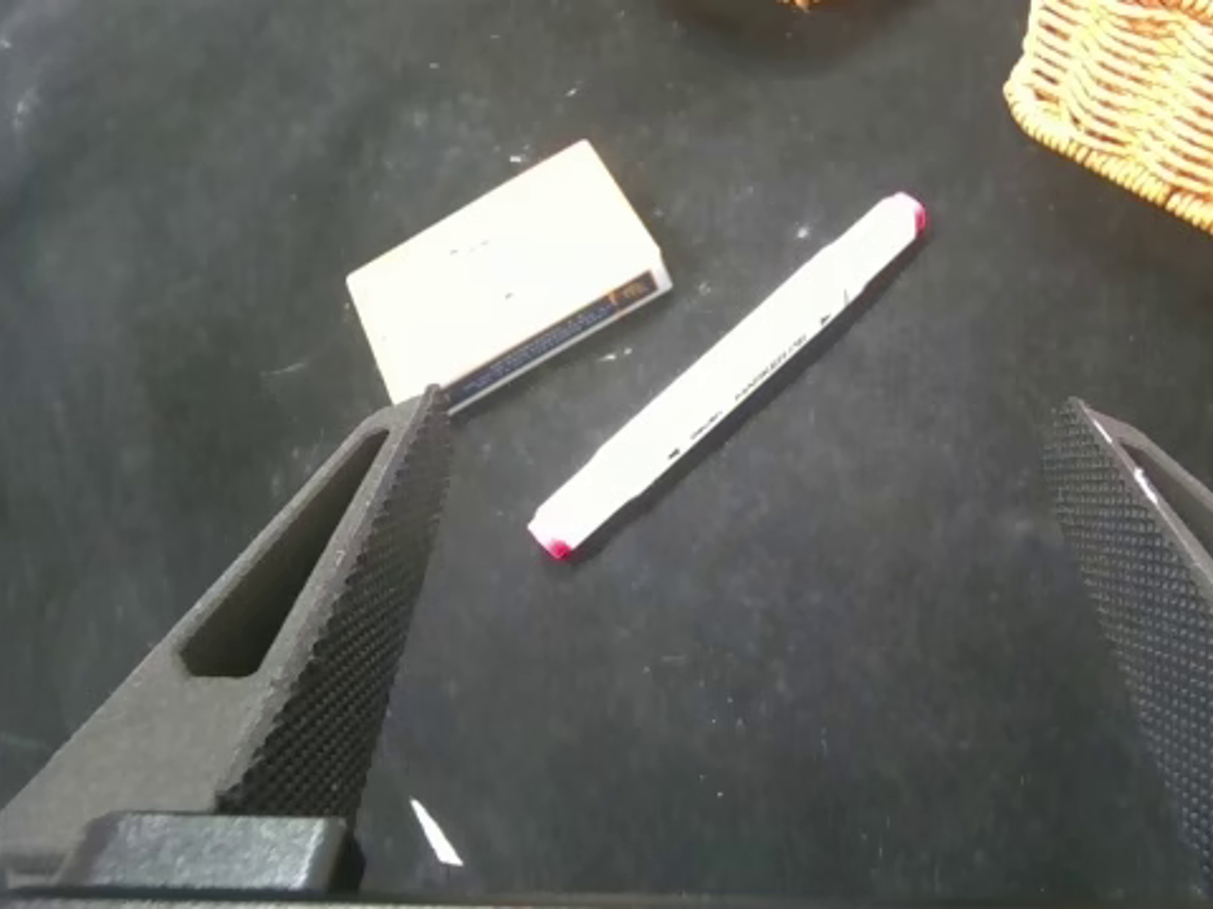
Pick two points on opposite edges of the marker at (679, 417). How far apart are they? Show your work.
True size ~ 15.0 cm
Edge pixels: (541, 544), (917, 202)
Apparent size = sqrt((917 - 541)**2 + (544 - 202)**2) = 508 px
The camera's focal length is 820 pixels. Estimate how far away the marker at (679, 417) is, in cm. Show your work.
Depth = focal length * true size / apparent size = 820 * 15.0 / 508 = 24.2 cm
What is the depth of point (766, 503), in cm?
23.0
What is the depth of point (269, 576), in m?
0.093
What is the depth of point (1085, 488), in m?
0.108
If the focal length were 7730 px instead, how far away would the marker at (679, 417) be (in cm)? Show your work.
Depth = focal length * true size / apparent size = 7730 * 15.0 / 508 = 228.2 cm
